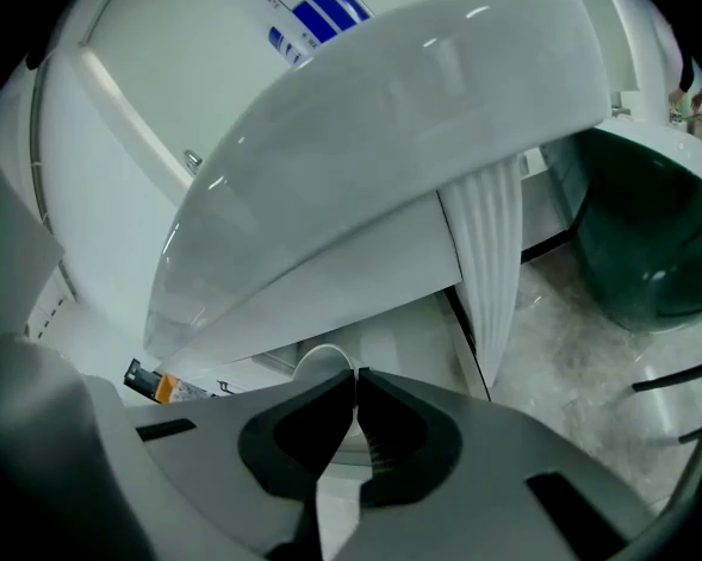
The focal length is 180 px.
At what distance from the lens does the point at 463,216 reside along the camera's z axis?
8.9cm

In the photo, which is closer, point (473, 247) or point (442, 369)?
point (473, 247)

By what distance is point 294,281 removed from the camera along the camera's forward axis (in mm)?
130

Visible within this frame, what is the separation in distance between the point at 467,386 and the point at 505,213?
0.508 ft

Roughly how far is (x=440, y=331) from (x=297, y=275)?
214mm

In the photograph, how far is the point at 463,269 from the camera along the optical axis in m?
0.118

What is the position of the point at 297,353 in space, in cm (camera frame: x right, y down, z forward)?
(-9.7, 13.1, 30.4)

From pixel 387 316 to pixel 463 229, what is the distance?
0.751 feet

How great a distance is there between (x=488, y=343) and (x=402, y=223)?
8.82 inches

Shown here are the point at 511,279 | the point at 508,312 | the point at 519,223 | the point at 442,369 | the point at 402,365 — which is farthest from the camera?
the point at 402,365

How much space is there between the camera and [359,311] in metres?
0.153

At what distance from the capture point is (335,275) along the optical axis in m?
0.126

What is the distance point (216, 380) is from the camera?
1.307 ft

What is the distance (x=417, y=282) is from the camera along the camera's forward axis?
0.129 meters

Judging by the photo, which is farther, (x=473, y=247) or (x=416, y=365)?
(x=416, y=365)

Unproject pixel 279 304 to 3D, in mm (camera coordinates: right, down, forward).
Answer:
(-62, 21, 149)

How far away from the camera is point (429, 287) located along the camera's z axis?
0.132m

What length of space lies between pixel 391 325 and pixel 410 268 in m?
0.191

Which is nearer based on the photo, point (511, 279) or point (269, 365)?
point (511, 279)

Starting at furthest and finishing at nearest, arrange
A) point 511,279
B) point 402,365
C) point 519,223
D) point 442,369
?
point 402,365 > point 442,369 > point 511,279 > point 519,223

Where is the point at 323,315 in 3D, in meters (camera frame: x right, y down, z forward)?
(-0.025, 0.031, 0.158)

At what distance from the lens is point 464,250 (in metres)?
0.105

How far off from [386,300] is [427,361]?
0.148m
